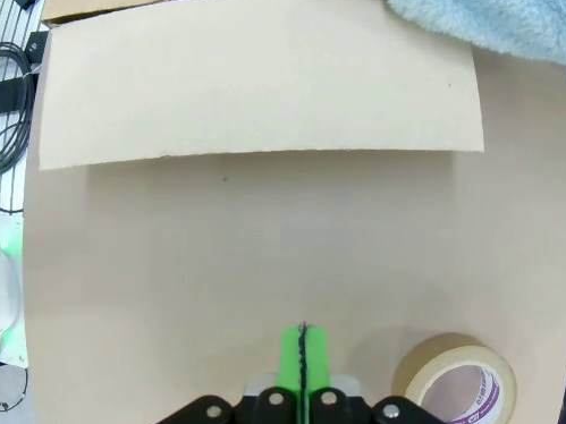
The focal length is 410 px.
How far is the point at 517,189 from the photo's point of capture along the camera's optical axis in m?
0.35

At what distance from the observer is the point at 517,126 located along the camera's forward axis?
354 mm

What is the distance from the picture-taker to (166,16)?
27.7cm

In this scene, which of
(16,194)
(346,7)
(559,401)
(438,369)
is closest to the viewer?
(346,7)

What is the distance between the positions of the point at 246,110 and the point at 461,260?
0.24m

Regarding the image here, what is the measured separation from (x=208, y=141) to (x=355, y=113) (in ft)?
0.32

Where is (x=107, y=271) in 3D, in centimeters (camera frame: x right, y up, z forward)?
(-17.6, -5.8, 37.6)

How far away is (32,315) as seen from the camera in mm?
379

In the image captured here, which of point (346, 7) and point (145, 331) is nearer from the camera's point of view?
point (346, 7)

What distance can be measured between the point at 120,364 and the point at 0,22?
0.67 metres

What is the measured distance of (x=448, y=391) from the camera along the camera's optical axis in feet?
1.13

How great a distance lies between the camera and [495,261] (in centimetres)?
34.8

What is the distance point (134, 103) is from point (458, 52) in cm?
23.4

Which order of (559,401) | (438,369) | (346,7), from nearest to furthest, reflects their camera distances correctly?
(346,7) → (438,369) → (559,401)

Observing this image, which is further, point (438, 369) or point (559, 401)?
point (559, 401)

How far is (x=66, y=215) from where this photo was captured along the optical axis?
383mm

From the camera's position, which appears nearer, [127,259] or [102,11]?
[102,11]

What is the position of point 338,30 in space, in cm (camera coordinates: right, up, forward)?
(3.9, 12.9, 26.5)

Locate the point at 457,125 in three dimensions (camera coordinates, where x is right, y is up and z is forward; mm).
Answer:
(117, 59, 251)

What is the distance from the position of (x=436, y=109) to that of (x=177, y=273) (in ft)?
0.87

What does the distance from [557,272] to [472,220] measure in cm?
11.3

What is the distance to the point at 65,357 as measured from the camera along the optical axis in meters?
0.37

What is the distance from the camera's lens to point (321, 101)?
0.850ft
